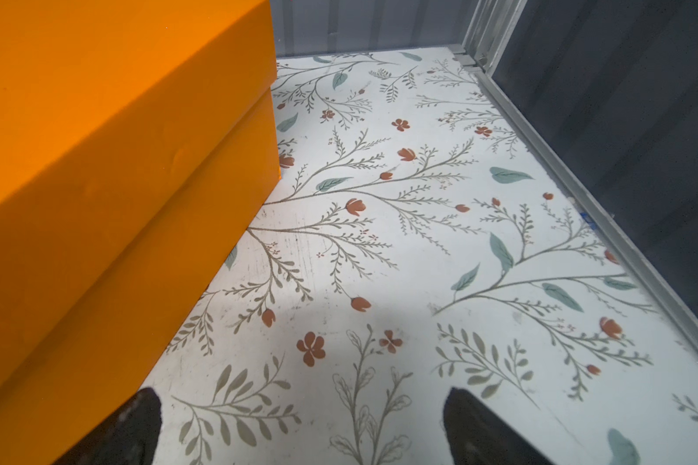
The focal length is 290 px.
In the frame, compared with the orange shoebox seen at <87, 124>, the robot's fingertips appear lower.
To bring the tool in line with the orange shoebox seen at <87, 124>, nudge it left.
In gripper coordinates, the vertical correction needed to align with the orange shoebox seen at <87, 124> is 3.0 in up.
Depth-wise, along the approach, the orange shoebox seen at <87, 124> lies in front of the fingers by 1.5 in.
